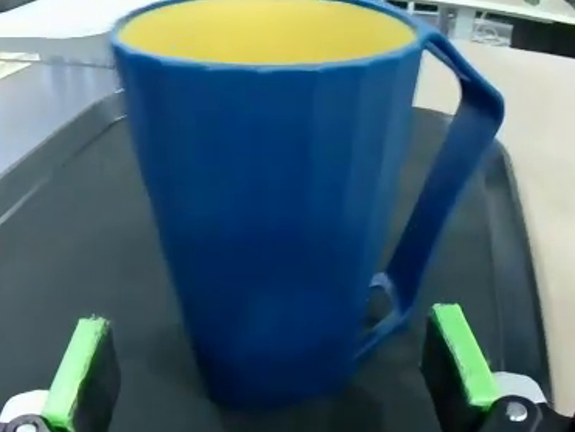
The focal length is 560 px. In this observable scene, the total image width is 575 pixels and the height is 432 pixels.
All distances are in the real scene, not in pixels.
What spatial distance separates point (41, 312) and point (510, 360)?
182 mm

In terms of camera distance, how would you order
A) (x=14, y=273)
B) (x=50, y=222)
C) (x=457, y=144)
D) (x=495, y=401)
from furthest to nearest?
(x=50, y=222), (x=14, y=273), (x=457, y=144), (x=495, y=401)

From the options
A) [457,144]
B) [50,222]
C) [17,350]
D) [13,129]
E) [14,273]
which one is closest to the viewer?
[457,144]

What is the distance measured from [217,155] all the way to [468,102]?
0.282 ft

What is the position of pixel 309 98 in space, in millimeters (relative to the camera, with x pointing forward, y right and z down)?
(110, 4, -23)

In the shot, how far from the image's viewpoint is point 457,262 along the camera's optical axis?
0.245 m

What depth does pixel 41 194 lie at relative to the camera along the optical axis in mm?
283

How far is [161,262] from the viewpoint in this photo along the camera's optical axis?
24.0cm

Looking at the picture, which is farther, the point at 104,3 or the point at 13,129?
the point at 13,129

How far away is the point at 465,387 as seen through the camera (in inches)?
4.27

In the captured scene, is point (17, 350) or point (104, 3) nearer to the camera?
point (17, 350)

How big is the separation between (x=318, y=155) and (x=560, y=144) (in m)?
0.298

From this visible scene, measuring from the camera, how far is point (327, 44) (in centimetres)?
15.5

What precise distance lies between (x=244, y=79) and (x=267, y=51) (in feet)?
0.195

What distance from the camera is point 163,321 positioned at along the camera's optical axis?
0.692 feet

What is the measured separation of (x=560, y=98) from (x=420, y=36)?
1.192ft

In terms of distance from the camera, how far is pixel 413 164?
31.6 centimetres

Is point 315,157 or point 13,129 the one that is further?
point 13,129

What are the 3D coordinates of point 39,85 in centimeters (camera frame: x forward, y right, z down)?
(277.9, -134.4, -69.0)

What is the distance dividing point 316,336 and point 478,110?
8.2cm

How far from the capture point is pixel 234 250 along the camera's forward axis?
0.134 meters

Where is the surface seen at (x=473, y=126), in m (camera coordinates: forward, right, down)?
(0.164, 0.057, -0.027)

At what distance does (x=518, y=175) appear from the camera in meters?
0.317
